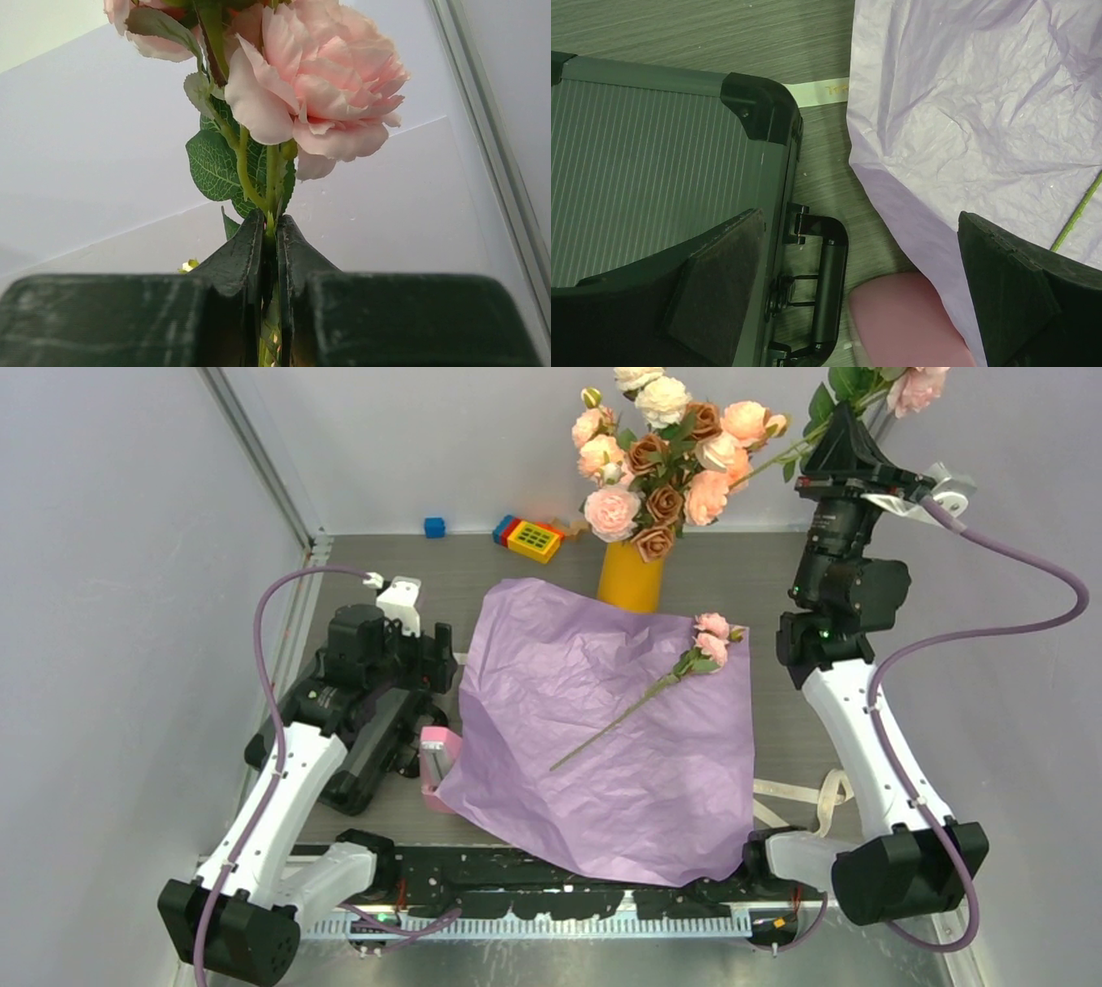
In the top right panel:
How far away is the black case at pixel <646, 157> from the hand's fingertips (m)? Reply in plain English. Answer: I'd put it at 0.178 meters.
